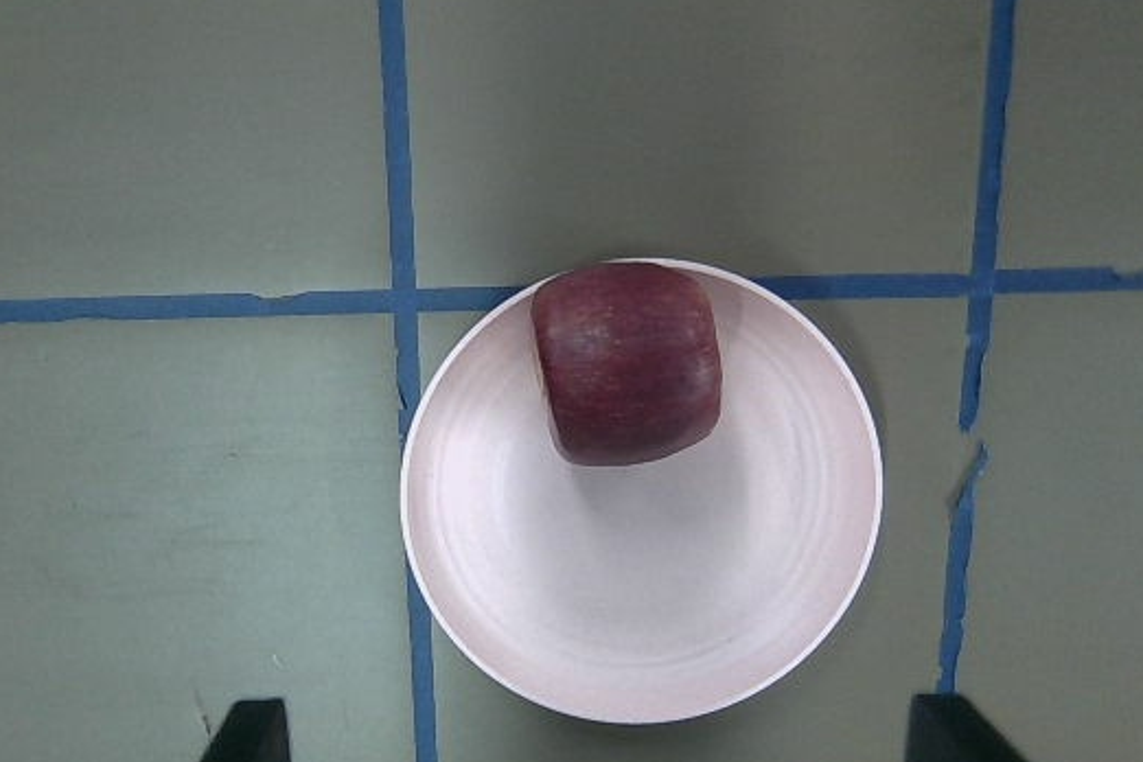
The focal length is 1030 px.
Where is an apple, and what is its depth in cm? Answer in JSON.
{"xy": [622, 327], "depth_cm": 35.6}
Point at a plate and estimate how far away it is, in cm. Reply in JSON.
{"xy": [638, 594], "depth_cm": 45.5}
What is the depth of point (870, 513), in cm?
42.2
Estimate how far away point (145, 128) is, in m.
0.415
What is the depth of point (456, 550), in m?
0.443
